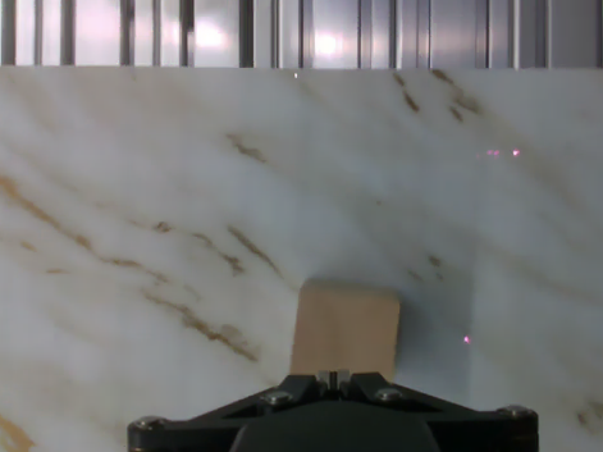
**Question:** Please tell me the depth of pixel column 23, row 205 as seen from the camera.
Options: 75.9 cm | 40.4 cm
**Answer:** 40.4 cm

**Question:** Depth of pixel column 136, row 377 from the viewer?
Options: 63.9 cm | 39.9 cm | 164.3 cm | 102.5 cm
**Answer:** 39.9 cm

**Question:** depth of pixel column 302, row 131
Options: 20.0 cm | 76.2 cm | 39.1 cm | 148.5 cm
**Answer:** 39.1 cm

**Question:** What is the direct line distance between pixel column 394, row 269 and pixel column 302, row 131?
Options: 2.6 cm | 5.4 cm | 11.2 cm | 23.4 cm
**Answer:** 11.2 cm

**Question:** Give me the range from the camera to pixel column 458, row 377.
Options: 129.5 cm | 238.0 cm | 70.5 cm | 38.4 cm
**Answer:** 38.4 cm

